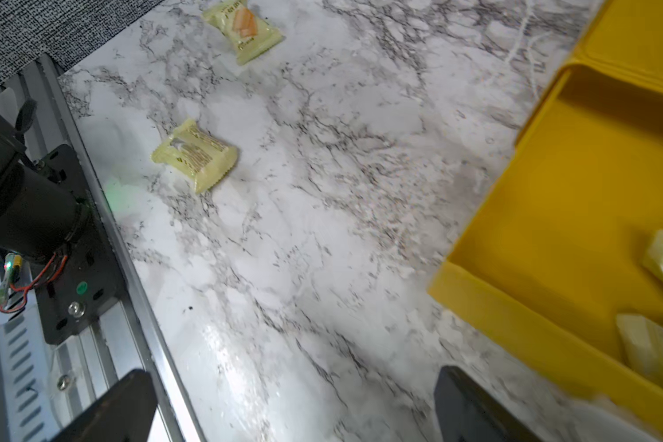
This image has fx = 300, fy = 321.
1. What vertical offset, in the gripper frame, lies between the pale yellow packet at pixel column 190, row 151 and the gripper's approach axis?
Up 0.8 inches
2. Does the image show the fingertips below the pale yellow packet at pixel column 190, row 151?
Yes
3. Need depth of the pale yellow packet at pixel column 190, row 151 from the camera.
10.4 inches
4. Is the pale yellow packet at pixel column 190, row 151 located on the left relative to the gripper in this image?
Yes
